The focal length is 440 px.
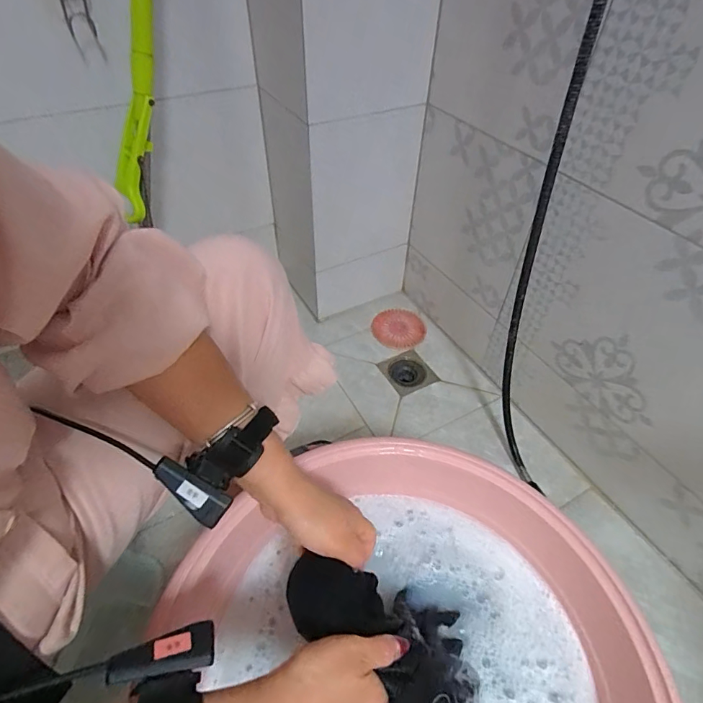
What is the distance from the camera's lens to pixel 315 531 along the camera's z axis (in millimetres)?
377

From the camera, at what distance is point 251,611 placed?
49.6 centimetres

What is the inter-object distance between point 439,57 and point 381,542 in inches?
32.85

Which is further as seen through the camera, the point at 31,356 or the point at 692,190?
the point at 692,190

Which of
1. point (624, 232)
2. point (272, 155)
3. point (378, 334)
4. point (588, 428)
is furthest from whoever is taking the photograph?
point (378, 334)

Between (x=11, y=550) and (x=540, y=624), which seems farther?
(x=540, y=624)

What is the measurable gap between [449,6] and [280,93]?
1.119ft

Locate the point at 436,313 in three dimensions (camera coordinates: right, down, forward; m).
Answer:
(0.209, -0.093, 1.076)

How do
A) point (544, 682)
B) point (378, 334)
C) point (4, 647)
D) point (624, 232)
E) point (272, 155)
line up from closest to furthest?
point (4, 647) → point (544, 682) → point (624, 232) → point (272, 155) → point (378, 334)

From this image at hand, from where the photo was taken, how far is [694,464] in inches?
24.09

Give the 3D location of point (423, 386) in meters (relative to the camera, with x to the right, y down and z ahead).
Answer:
(0.158, 0.077, 0.961)

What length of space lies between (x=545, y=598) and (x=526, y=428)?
1.363 feet

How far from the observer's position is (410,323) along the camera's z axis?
43.12 inches

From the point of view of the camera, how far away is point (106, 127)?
2.608 ft

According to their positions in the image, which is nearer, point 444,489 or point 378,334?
point 444,489

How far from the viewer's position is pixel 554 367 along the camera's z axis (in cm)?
78.7

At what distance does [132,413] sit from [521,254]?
65.8cm

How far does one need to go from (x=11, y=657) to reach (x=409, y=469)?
1.330 ft

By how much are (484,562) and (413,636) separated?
0.175 m

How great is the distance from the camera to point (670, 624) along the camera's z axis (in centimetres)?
64.5

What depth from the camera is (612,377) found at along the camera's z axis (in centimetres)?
68.2

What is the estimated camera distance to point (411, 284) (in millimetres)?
1124

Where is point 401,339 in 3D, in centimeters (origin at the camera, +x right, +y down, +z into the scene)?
(12.1, -2.9, 105.8)
